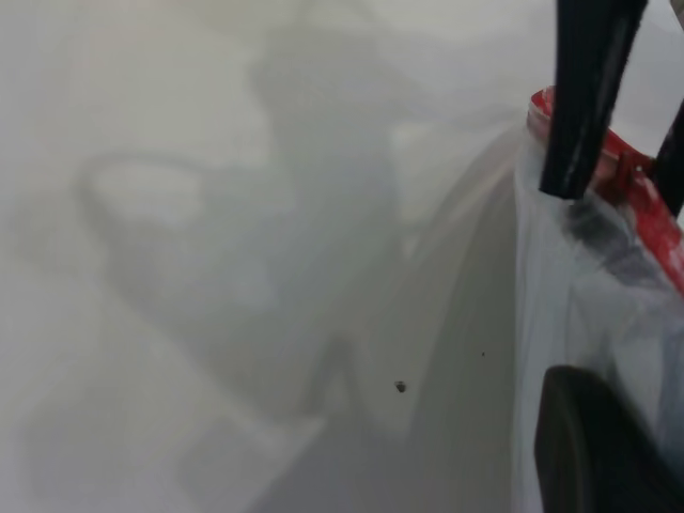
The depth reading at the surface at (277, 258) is 10.8 inches.
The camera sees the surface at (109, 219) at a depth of 10.2 inches.
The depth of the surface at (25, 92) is 11.0 inches.
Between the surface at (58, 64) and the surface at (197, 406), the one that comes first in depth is the surface at (197, 406).
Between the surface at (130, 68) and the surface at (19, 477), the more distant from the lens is the surface at (130, 68).
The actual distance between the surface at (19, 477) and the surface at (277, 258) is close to 4.8 inches.
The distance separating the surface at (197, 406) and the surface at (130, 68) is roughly 6.6 inches.
